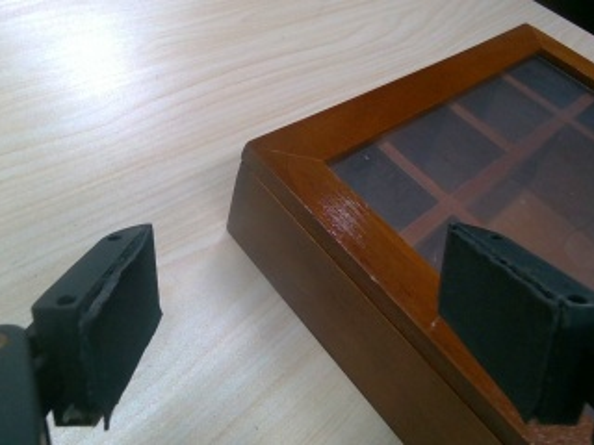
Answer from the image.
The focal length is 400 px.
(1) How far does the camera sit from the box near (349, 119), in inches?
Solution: 7.6 inches
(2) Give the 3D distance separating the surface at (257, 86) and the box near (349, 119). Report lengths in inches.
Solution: 4.4 inches
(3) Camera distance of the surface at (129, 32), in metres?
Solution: 0.280 metres
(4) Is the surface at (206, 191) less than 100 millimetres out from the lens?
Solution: No
